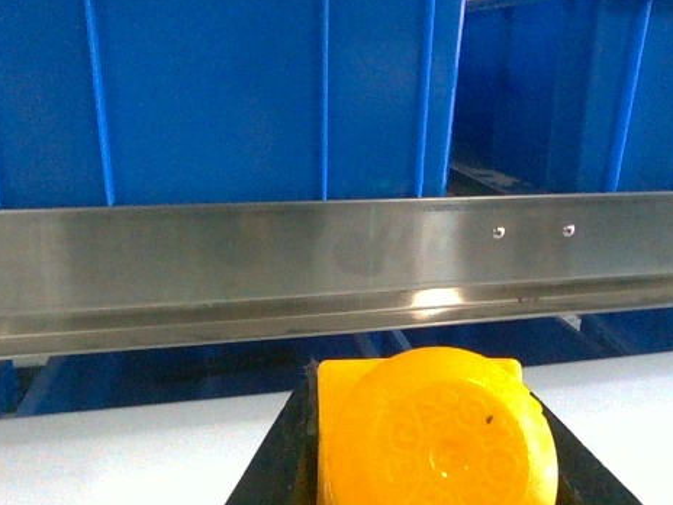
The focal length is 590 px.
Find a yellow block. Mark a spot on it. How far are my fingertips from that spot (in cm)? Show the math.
Where the fingertips would meet: at (406, 407), depth ≈ 10.0 cm
Yellow block: at (440, 465), depth ≈ 6.6 cm
Forward = object depth − fingertip depth = 6.6 − 10.0 = -3.4 cm
Right of the fingertips ≈ 0.1 cm
Down from the fingertips ≈ -0.1 cm
Total distance = √(forward² + right² + down²) = √((-3.4)² + 0.1² + (-0.1)²) = 3.4 cm
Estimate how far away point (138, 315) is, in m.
0.389
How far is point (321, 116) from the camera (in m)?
0.368
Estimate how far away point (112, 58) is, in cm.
33.2
